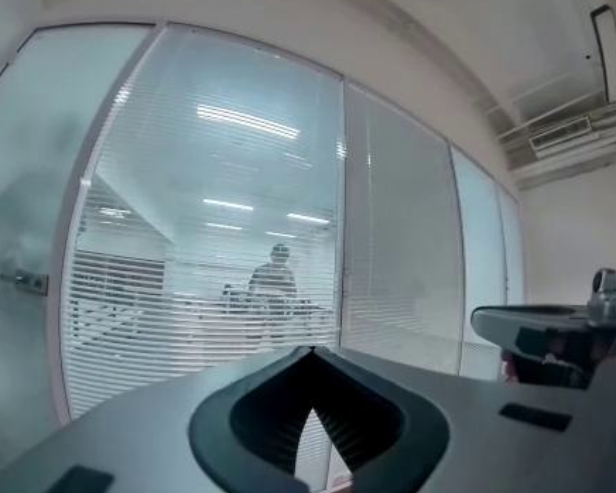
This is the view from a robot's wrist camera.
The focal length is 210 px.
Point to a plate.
This image doesn't seem to have a plate in it.
How far does the camera sit from point <362, 303>? Measure in centimetres. Reply in plain English.
Relative to the camera, point <362, 303> sits at a depth of 87.5 cm.
Camera-to-point <311, 310> range? Measure in centimetres. Reply in plain English.
Point <311, 310> lies at roughly 77.9 cm from the camera.
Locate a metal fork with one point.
I can't see the metal fork here.
From where this photo was taken, how far away is the blinds seen at <212, 301>? Measure in centimetres. Reply in plain English.
The blinds seen at <212, 301> appear at a camera distance of 63.9 cm.
